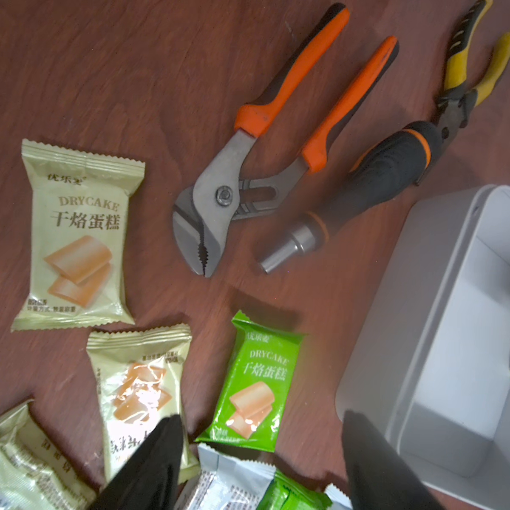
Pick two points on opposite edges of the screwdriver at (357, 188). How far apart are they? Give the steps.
Real size: about 13.1 cm
Edge pixels: (284, 237), (441, 134)
Size in pixels = sqrt((441 - 284)^2 + (237 - 134)^2) = 188 px
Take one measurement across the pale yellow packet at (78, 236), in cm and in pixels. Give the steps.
Real size: about 8.4 cm
Edge pixels: (73, 326), (83, 152)
Size in pixels = sqrt((83 - 73)^2 + (326 - 152)^2) = 174 px
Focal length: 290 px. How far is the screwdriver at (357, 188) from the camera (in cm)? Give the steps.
Distance = focal length * real size / size in pixels = 290 * 13.1 / 188 = 20.2 cm
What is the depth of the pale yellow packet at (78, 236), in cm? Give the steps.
Distance = focal length * real size / size in pixels = 290 * 8.4 / 174 = 14.0 cm
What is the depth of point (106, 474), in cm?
15.2
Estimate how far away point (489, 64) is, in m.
0.26
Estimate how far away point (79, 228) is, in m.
0.14
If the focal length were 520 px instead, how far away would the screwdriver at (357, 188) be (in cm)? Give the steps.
Distance = focal length * real size / size in pixels = 520 * 13.1 / 188 = 36.2 cm
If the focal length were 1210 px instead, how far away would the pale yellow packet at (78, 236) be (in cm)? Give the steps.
Distance = focal length * real size / size in pixels = 1210 * 8.4 / 174 = 58.4 cm
